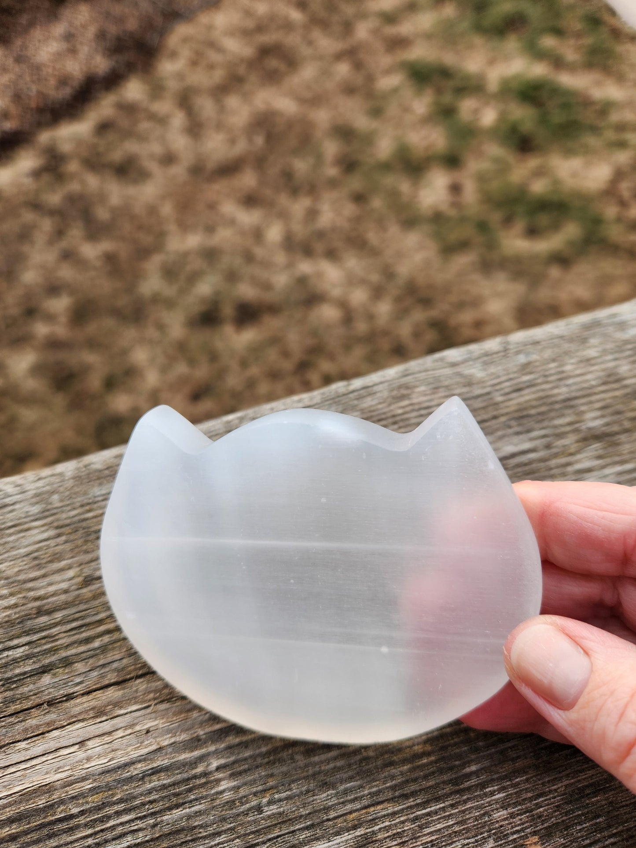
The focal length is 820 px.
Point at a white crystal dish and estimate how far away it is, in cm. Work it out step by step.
Pixel: (321, 567)
Edges: (101, 544), (538, 594)
Apparent span = √((538 - 101)² + (594 - 544)²) = 440 px
Real span ≈ 8.0 cm
Distance from the camera = focal length · real span / apparent span = 820 · 8.0 / 440 = 14.9 cm
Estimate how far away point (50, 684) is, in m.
0.156
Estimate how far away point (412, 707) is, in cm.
14.9
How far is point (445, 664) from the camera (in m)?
0.149
